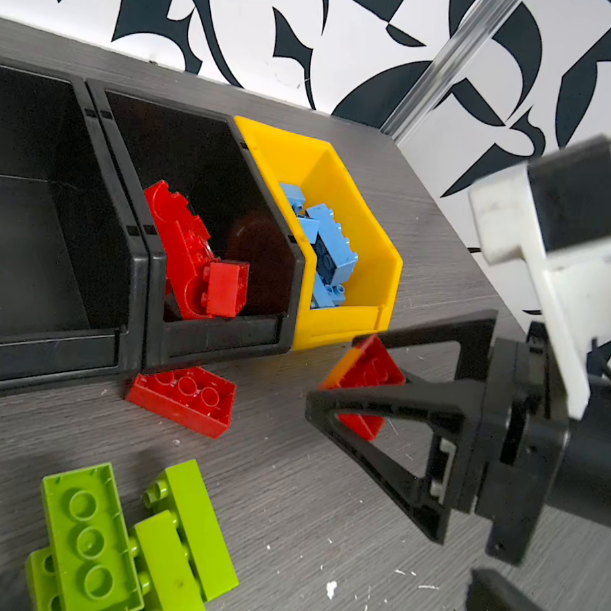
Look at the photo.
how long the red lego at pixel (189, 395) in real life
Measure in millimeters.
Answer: I make the red lego at pixel (189, 395) about 61 mm.
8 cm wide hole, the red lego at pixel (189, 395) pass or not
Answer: Yes.
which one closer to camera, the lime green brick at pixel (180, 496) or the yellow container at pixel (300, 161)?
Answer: The lime green brick sits closer.
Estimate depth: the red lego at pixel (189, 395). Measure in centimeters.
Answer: Approximately 27.9 cm.
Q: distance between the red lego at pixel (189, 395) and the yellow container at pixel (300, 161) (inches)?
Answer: roughly 10.5 in
